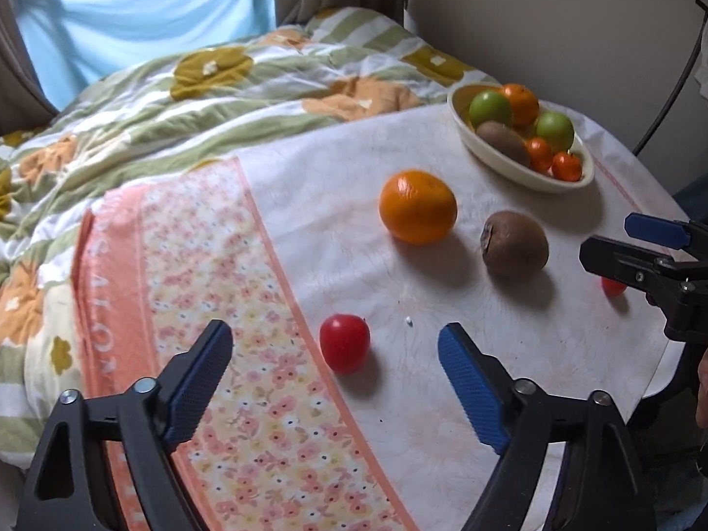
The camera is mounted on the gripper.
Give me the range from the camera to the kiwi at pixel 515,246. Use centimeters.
Roughly 18.0 cm
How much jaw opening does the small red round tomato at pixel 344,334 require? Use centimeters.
Roughly 2.9 cm
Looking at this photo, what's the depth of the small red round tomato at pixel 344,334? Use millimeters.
Roughly 162 mm
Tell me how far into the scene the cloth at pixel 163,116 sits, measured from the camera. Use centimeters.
Roughly 60.7 cm
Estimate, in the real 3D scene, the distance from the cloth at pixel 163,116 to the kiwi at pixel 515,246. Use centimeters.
Roughly 76.8 cm
